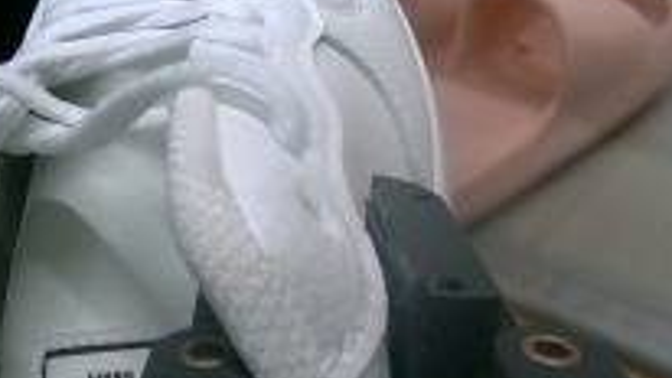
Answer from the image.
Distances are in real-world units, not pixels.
Euclidean distance the spot at pixel column 334, row 268 to the spot at pixel column 588, row 252: 304mm.
nearer of the spot at pixel column 37, row 242 and the spot at pixel column 347, row 239: The spot at pixel column 347, row 239.
camera proximity the spot at pixel column 269, row 76 vs the spot at pixel column 588, row 252: The spot at pixel column 269, row 76.
farther item, the spot at pixel column 618, row 73 vs the spot at pixel column 60, row 76: The spot at pixel column 618, row 73.
the spot at pixel column 334, row 268 depth value: 83mm.
the spot at pixel column 37, row 242 distance from the spot at pixel column 60, row 76: 28mm.
